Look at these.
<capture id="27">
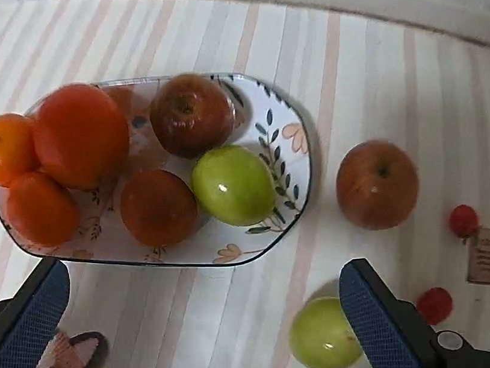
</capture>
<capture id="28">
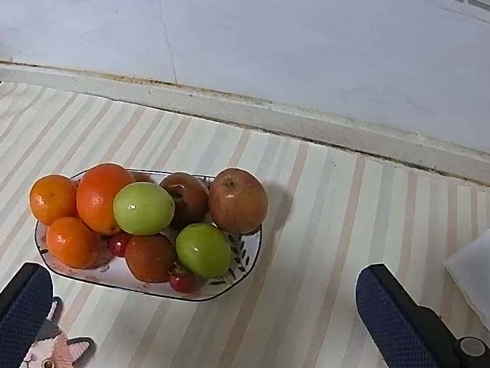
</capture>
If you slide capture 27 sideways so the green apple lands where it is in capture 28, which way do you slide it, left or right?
left
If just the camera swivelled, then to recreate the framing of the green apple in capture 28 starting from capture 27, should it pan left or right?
right
